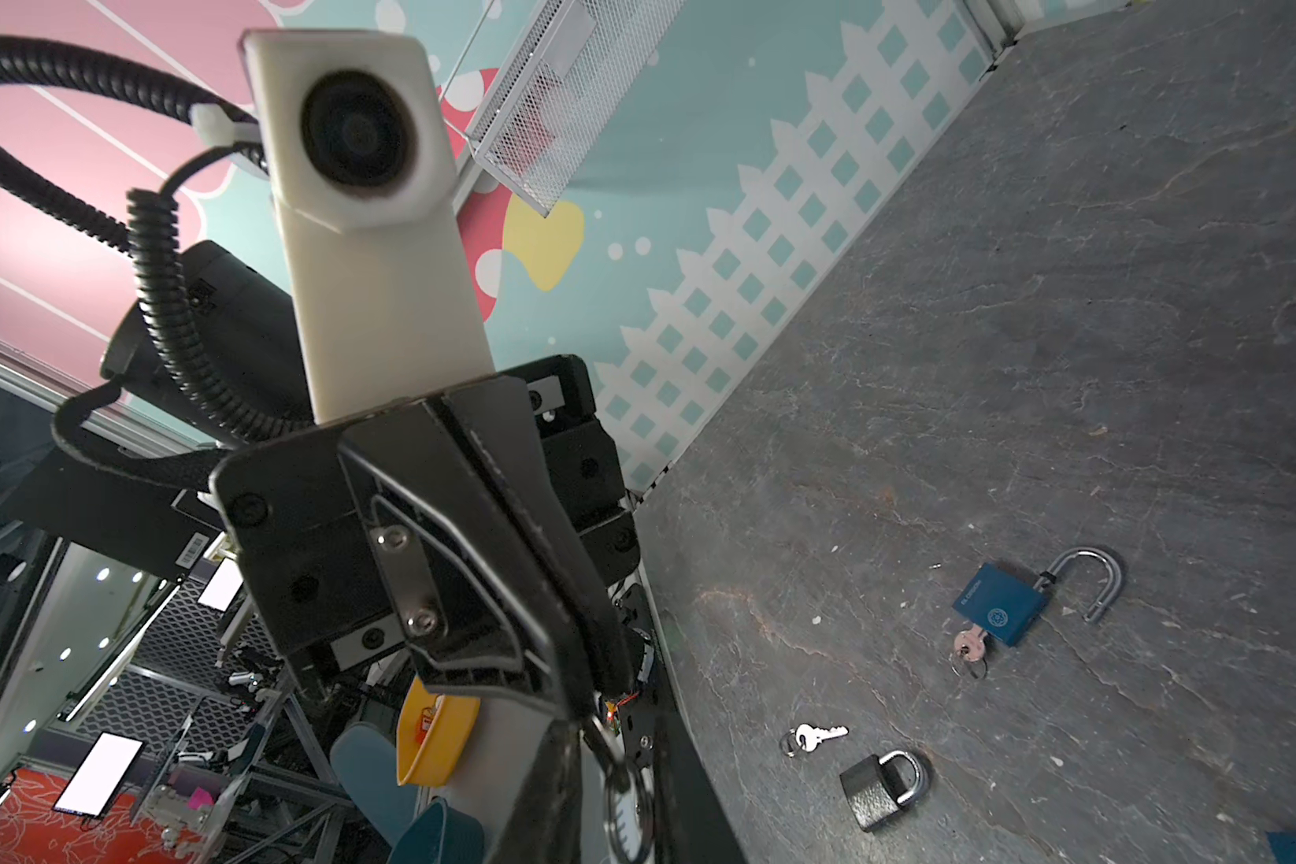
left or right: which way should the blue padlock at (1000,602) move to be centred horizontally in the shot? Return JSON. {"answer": "left"}
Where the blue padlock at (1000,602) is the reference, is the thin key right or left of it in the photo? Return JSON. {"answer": "left"}
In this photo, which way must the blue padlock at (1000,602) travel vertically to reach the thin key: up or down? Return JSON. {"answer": "down"}
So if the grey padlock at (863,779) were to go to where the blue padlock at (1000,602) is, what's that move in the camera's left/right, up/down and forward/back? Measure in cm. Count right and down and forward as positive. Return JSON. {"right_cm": 7.5, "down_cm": -10.9, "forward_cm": -1.5}
